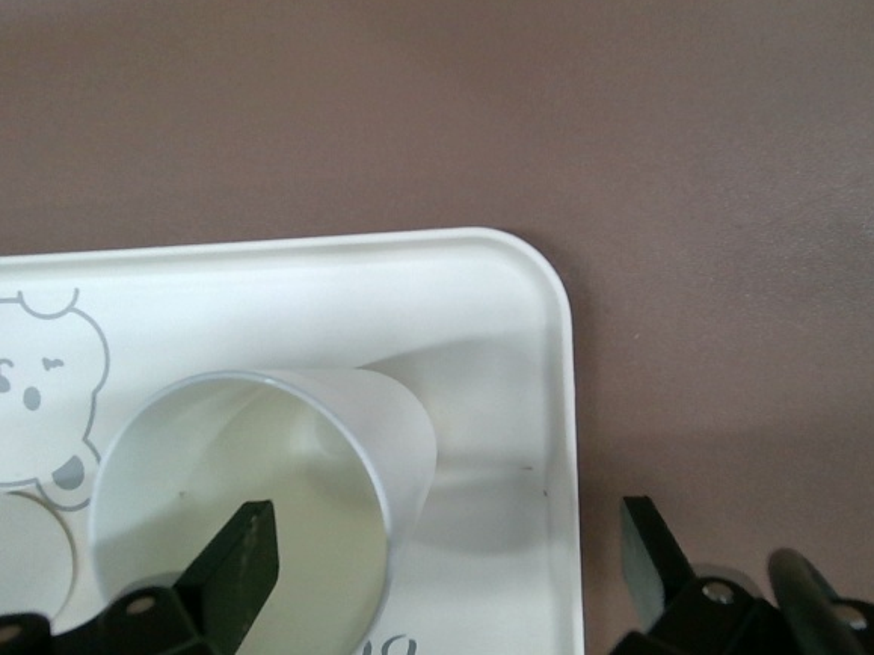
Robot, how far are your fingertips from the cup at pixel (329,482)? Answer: 7.0 cm
